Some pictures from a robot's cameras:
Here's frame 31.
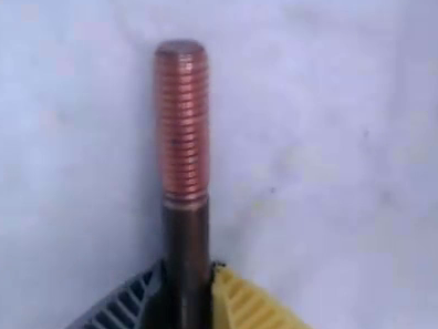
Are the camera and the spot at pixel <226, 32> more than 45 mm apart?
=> yes
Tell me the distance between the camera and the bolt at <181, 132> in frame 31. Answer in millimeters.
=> 91 mm
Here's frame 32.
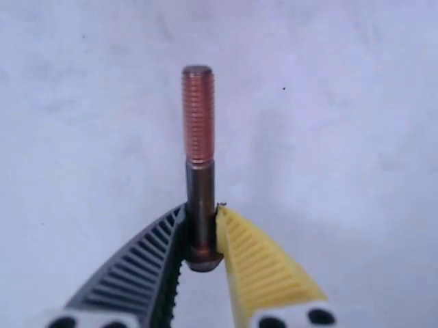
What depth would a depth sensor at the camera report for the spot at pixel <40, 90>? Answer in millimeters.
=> 146 mm
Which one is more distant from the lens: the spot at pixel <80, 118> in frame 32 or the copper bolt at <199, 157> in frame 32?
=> the spot at pixel <80, 118> in frame 32
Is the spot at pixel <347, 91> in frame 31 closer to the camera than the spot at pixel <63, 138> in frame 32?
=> yes
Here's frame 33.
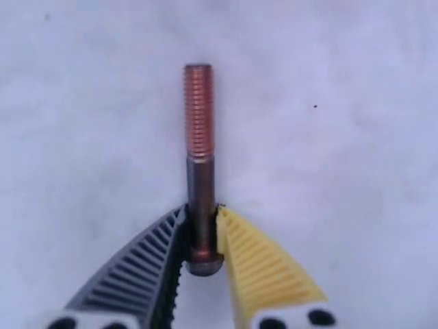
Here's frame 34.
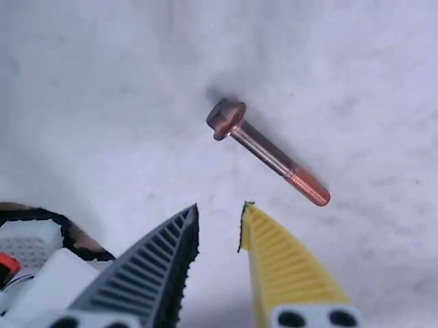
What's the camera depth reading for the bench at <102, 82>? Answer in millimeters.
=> 154 mm
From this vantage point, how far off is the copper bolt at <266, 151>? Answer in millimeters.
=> 152 mm
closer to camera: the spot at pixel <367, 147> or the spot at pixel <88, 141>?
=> the spot at pixel <367, 147>
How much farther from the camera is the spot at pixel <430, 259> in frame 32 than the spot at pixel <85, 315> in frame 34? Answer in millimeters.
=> 92 mm
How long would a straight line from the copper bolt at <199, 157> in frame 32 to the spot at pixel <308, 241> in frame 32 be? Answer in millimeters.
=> 94 mm
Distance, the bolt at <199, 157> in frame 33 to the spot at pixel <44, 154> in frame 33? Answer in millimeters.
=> 54 mm
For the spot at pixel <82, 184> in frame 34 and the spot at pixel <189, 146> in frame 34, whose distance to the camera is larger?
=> the spot at pixel <82, 184> in frame 34
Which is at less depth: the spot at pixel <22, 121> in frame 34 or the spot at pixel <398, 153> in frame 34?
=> the spot at pixel <398, 153> in frame 34
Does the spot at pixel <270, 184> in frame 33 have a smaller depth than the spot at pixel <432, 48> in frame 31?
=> no
